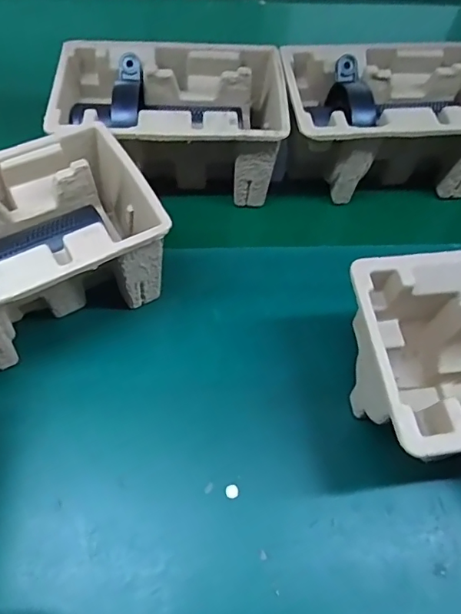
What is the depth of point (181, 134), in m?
0.475
